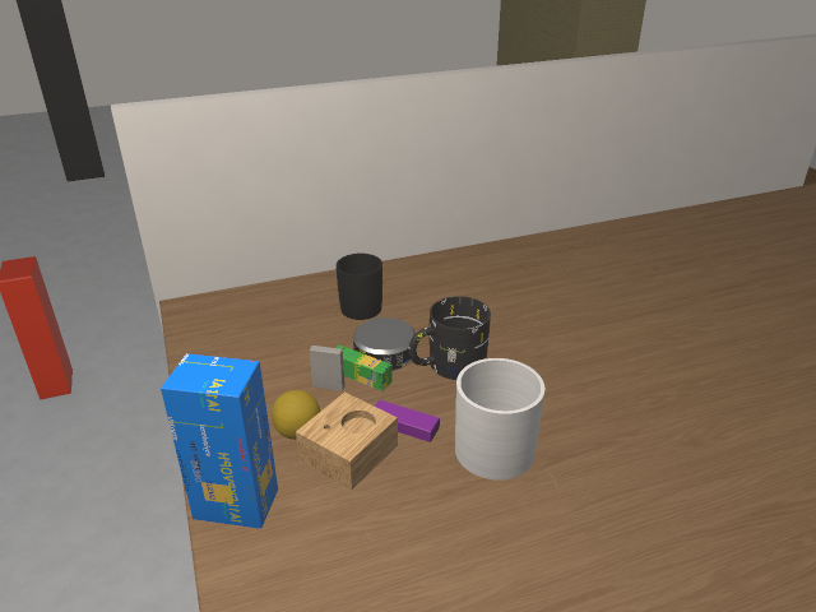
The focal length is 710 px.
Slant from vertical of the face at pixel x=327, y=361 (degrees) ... 0
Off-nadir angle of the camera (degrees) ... 57
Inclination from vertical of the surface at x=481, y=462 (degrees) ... 1
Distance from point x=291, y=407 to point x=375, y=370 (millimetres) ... 134
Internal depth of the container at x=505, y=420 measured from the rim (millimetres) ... 94
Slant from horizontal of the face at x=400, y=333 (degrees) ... 0
